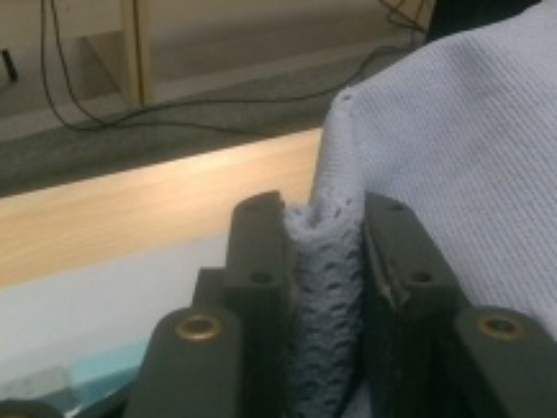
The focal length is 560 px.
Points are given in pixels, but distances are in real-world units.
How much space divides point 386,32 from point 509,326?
2.105 m

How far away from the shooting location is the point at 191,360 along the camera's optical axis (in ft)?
0.214

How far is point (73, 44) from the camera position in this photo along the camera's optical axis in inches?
67.88

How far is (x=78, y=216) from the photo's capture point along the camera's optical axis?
0.381 meters

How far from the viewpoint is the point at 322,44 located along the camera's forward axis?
1.929 metres

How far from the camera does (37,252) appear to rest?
1.165 feet

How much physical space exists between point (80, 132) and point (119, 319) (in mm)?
1247

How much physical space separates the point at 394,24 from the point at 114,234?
75.91 inches

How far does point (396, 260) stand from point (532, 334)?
2.1 centimetres

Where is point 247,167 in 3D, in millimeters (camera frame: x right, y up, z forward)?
(-24, 32, 435)

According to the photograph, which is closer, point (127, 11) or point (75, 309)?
point (75, 309)

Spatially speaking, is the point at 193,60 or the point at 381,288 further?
the point at 193,60

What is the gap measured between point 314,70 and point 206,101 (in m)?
0.406

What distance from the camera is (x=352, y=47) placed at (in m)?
1.936

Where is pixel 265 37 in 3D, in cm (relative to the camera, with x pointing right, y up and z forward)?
(-4.6, 59.5, 192.0)

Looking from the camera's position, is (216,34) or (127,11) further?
(216,34)

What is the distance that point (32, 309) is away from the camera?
29.9cm

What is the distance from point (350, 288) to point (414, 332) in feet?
0.056

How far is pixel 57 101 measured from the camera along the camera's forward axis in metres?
1.521

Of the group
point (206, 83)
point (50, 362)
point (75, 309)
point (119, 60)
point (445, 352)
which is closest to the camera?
point (445, 352)

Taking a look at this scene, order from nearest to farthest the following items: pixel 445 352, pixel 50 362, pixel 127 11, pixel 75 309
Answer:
pixel 445 352 → pixel 50 362 → pixel 75 309 → pixel 127 11

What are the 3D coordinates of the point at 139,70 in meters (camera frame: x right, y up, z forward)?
(-0.369, 0.369, 1.467)

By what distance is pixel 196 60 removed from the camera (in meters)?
1.762
